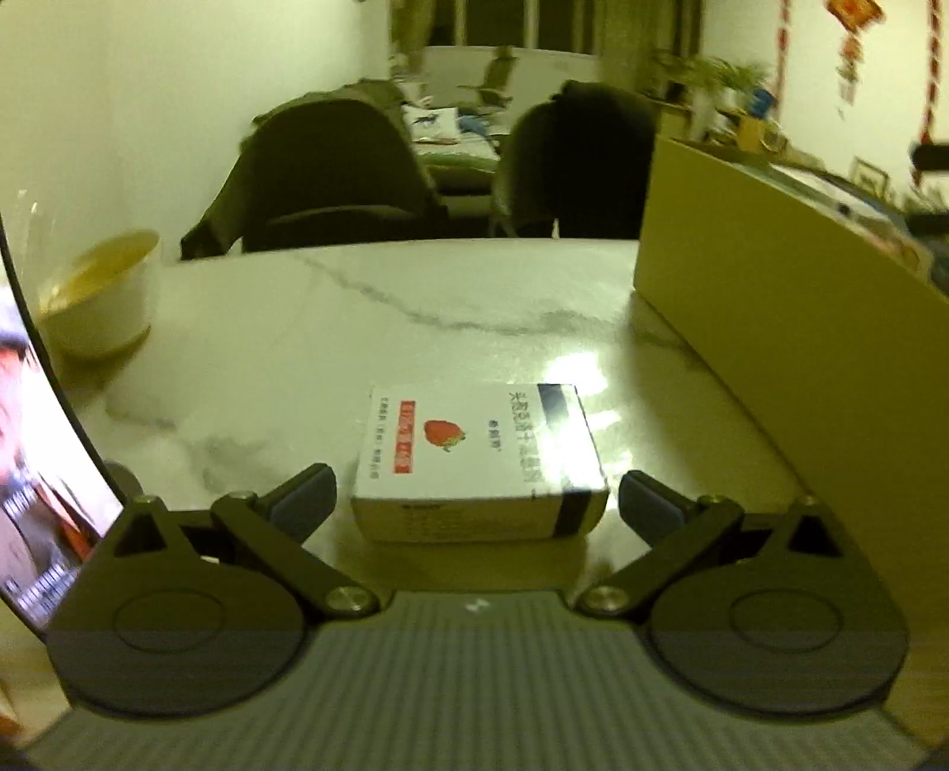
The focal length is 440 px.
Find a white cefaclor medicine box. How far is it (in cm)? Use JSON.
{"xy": [486, 461], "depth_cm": 13.8}
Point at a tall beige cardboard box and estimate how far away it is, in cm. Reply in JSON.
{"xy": [831, 344], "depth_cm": 13.9}
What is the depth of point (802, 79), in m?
1.821
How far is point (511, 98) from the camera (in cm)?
348.2
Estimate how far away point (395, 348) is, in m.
0.241
